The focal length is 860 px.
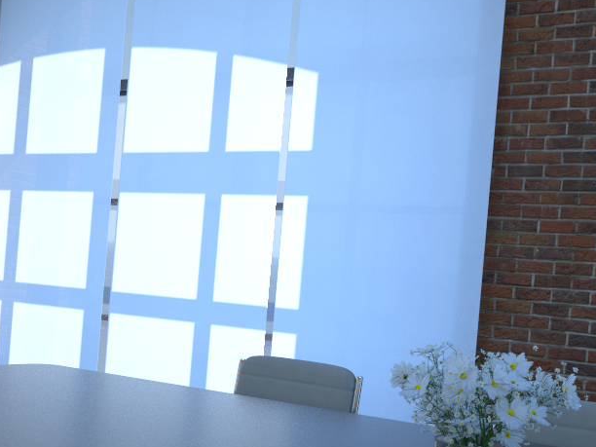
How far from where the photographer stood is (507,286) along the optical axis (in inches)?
162

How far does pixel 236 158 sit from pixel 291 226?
57 cm

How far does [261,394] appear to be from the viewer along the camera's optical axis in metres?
3.13

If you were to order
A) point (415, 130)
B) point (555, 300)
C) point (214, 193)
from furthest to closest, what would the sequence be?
point (214, 193) → point (415, 130) → point (555, 300)

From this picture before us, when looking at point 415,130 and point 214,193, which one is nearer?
point 415,130

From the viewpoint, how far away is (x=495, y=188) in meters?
4.21

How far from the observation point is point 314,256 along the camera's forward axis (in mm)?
4680

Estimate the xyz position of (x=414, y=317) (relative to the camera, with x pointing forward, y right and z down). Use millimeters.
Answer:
(4297, 585, 474)

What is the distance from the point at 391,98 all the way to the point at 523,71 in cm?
70

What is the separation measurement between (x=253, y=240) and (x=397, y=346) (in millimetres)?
1091

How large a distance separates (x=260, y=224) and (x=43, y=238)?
5.84 ft

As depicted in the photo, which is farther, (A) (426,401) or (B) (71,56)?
(B) (71,56)

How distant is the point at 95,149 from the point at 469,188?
2.62 meters

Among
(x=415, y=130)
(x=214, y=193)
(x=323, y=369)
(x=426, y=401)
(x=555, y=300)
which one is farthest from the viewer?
(x=214, y=193)

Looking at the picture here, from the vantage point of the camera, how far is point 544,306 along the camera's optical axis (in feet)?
13.1

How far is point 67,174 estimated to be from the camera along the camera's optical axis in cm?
583

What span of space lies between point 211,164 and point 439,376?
3798mm

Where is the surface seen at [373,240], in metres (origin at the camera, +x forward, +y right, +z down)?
(4.48, 0.39, 0.09)

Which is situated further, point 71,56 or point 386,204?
point 71,56

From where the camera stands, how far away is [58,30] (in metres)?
6.01

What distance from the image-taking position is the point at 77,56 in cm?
589

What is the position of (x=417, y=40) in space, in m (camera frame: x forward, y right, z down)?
(4.47, 0.61, -0.93)

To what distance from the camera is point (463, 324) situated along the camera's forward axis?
414cm
